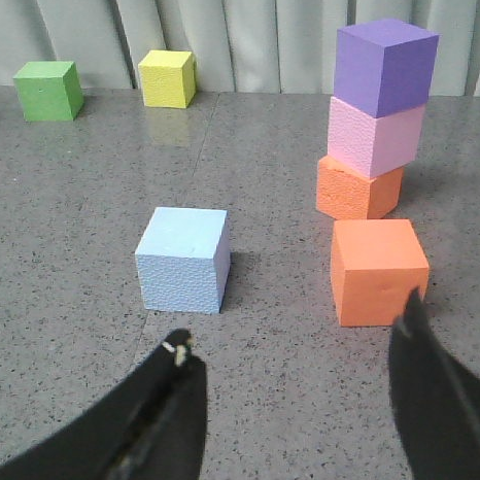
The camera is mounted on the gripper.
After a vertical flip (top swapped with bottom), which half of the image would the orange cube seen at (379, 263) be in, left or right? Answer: right
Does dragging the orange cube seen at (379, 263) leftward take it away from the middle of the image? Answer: no
